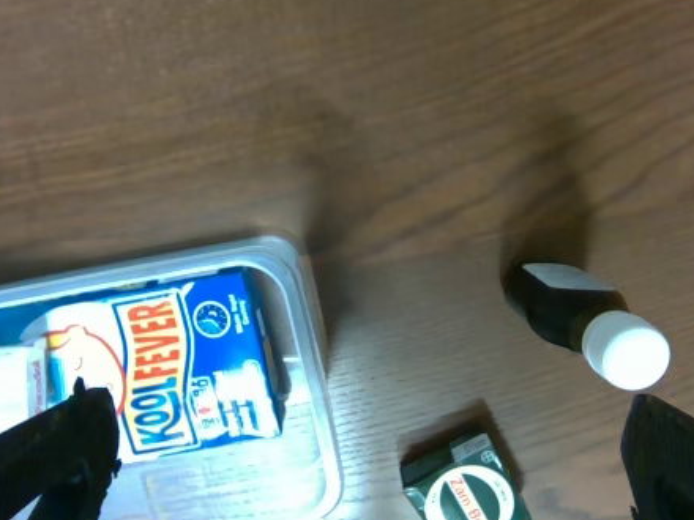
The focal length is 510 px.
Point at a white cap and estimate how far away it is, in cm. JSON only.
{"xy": [623, 347], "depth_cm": 21.1}
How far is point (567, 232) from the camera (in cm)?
31.5
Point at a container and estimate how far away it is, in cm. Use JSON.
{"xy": [259, 482], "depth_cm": 34.3}
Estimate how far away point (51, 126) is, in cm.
29.7
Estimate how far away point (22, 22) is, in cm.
28.5
